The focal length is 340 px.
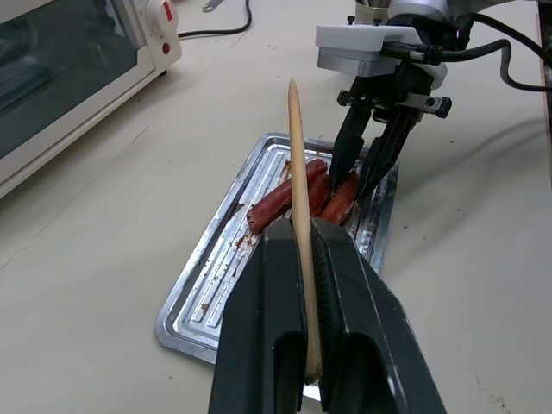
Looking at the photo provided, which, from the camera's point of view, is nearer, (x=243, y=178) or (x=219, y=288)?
(x=219, y=288)

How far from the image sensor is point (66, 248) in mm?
280

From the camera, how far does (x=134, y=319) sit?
0.233 meters

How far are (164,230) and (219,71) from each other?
0.268m

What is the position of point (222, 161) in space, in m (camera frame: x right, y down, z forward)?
(-0.052, -0.045, 0.336)

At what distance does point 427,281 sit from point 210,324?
6.05 inches

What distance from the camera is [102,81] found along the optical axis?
0.350 m

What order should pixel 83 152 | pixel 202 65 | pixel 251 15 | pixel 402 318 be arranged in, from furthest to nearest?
1. pixel 251 15
2. pixel 202 65
3. pixel 83 152
4. pixel 402 318

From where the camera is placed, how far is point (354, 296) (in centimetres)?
6.4

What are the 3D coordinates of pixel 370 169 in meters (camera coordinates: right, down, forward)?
(0.073, -0.029, 0.259)

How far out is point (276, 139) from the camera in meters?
0.345

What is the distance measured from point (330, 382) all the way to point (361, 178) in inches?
8.60

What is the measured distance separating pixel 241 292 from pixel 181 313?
0.590 feet

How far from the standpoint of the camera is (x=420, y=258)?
0.252 metres

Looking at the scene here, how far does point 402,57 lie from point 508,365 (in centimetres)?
19.7

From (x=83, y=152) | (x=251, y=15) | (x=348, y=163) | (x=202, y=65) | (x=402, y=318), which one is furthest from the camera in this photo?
(x=251, y=15)

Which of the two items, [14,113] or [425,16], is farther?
[14,113]

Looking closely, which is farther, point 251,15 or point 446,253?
point 251,15

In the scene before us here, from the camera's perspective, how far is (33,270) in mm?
268

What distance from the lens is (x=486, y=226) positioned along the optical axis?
26.8 centimetres

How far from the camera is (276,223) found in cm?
8.7

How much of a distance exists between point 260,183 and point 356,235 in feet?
0.328

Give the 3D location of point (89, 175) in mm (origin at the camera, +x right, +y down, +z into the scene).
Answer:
(-186, -32, 338)
